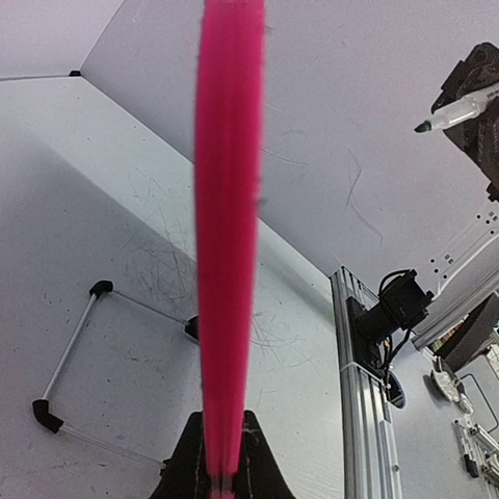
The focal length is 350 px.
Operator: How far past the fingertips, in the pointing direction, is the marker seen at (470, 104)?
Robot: 6.1 cm from the fingertips.
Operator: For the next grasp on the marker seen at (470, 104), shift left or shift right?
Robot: Right!
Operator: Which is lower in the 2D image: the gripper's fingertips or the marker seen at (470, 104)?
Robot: In the 2D image, the gripper's fingertips appear lower than the marker seen at (470, 104).
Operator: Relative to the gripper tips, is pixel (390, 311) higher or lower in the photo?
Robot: Pixel (390, 311) is higher in the photo.
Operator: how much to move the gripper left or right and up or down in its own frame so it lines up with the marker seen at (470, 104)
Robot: Move the gripper 9.7 cm to the right and 9.0 cm up.
